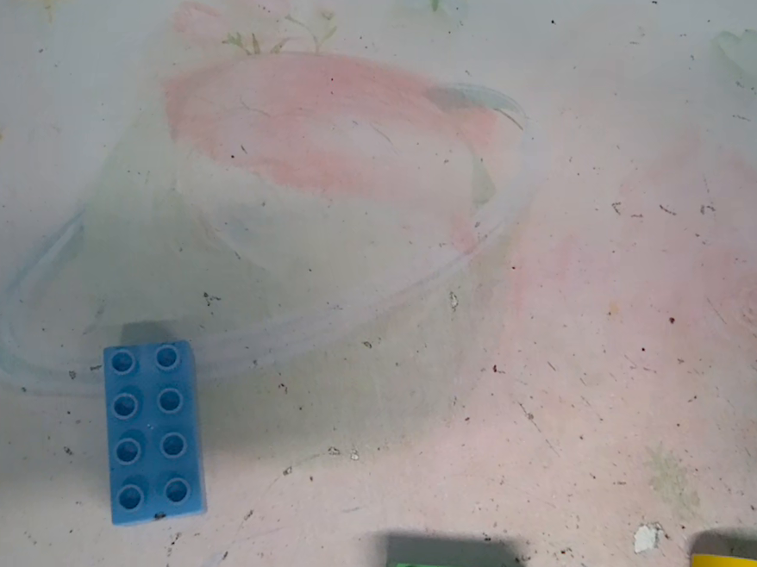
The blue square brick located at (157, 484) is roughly 3.2 cm across.
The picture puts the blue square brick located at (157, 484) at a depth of 21.5 cm.
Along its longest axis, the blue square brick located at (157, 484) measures 6.2 cm.
